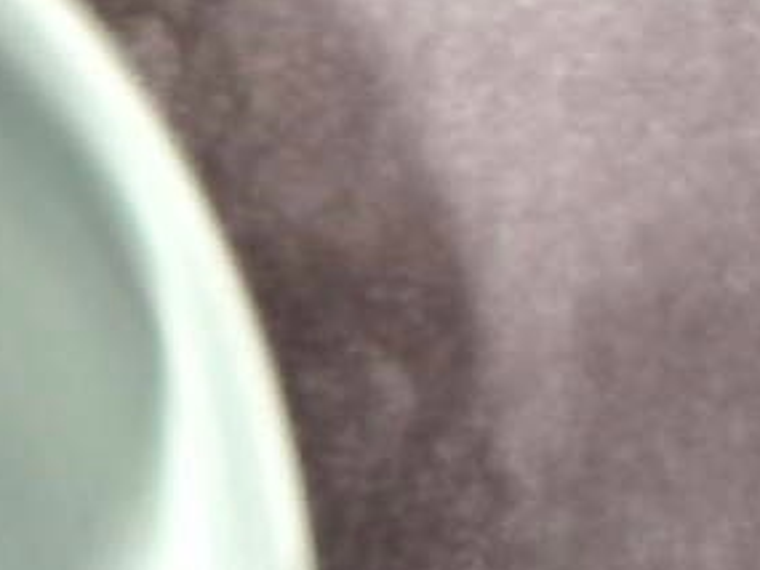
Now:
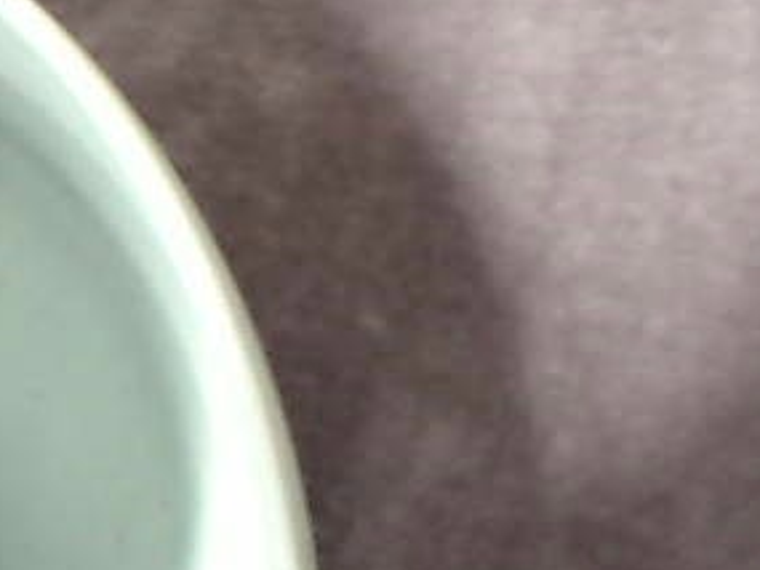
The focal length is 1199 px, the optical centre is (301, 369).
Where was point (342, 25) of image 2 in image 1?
out of view
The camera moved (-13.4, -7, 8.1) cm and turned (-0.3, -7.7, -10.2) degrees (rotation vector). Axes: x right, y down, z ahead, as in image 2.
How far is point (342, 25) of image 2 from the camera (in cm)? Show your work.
Same point in image 1: out of view, so can't triangulate
Depth by eye ~ 15.3 cm
